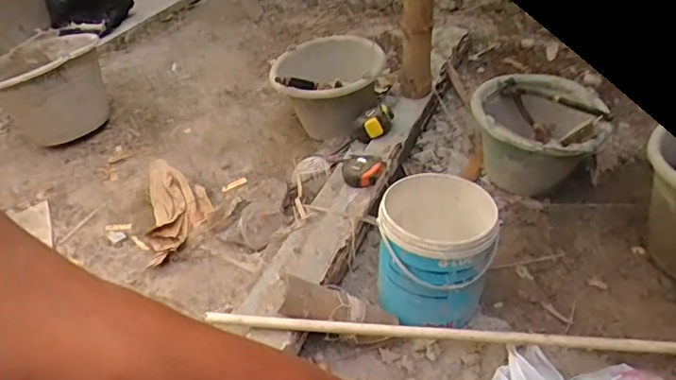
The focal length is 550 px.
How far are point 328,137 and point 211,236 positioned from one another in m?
0.34

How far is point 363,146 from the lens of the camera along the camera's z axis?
45.22 inches

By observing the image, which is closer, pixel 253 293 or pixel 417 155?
pixel 253 293

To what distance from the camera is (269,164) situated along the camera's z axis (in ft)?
4.00

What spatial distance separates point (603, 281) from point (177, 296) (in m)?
0.71

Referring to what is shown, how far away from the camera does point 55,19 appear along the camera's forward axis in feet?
5.84

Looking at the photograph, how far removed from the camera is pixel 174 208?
44.18 inches

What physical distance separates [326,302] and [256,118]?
0.68 metres

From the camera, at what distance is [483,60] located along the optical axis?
5.107ft

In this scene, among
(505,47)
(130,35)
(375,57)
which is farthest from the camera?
(130,35)

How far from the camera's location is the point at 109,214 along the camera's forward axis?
45.12 inches

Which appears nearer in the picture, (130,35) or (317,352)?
(317,352)

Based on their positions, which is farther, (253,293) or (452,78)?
(452,78)

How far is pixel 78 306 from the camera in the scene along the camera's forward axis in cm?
12.8

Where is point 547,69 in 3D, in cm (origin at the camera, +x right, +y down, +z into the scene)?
(61.2, -35.2, 160.3)

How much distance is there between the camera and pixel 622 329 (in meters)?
0.78

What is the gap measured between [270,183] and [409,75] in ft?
1.35

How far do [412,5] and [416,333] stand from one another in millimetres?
706

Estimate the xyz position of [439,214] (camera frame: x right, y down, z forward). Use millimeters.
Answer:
(174, 41, 938)

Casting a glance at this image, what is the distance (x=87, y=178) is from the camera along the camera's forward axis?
4.147 ft

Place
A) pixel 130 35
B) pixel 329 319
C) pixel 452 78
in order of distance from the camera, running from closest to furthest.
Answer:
1. pixel 329 319
2. pixel 452 78
3. pixel 130 35

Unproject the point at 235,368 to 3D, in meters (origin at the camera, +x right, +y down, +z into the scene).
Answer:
(-0.027, 0.048, 0.146)

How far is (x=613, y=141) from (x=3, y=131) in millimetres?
1606
